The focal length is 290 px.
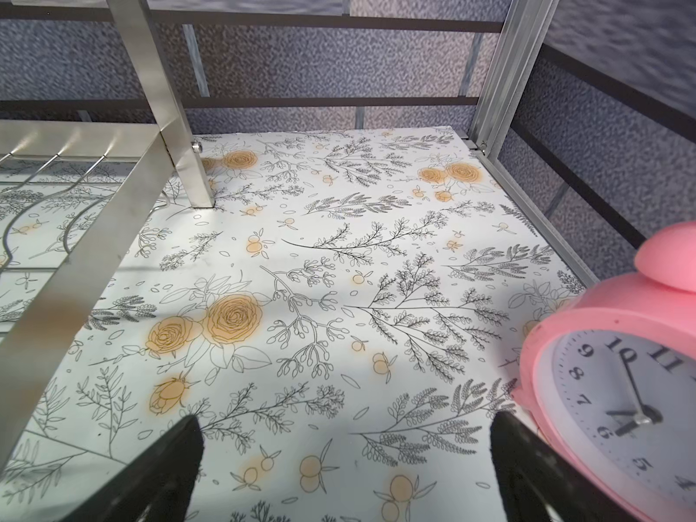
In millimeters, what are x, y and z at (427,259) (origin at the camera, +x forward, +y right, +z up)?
(252, 68, 1)

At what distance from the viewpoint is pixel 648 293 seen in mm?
114

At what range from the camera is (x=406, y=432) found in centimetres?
16.3

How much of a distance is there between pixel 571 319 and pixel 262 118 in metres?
0.412

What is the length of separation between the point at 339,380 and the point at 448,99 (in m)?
0.425

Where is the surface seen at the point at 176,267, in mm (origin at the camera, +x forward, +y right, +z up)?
(231, -137, -5)

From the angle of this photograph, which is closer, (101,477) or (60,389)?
(101,477)

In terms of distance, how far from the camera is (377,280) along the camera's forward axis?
233 millimetres

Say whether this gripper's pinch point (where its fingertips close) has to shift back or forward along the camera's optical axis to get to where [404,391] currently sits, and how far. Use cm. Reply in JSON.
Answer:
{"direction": "forward", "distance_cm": 8.3}

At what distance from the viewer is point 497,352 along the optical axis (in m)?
0.199

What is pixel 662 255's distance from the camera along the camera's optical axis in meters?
0.114

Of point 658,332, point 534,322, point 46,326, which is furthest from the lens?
point 534,322

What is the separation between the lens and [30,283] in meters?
0.214

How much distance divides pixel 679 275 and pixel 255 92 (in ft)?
1.407

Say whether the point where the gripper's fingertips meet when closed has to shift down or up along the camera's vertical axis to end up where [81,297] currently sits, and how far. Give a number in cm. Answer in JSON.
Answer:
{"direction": "up", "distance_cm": 3.4}

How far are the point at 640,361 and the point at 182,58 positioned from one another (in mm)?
478

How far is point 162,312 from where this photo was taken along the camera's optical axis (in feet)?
0.668

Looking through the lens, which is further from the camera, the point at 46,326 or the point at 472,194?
the point at 472,194

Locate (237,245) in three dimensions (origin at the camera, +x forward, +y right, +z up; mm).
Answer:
(251, -95, 12)

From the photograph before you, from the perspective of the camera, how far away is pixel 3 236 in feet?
0.788

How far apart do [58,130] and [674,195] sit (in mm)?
523

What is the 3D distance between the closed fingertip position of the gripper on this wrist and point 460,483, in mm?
96

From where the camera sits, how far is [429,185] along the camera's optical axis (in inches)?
12.83

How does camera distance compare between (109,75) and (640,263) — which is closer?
(640,263)

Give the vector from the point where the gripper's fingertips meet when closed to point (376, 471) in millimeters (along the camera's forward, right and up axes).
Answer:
(56, 15, -50)

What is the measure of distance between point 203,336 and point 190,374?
2.5 cm

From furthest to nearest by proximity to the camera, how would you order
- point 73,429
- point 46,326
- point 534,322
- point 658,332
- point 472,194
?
point 472,194 > point 534,322 > point 73,429 > point 46,326 > point 658,332
